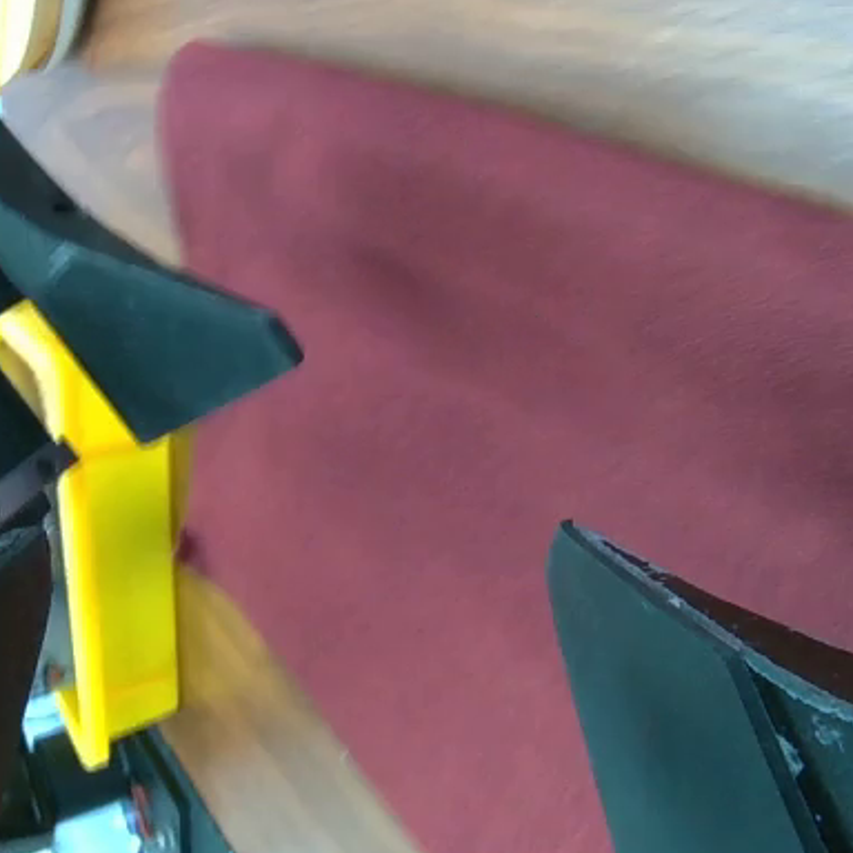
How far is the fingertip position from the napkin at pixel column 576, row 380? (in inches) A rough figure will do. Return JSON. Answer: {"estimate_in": 4}
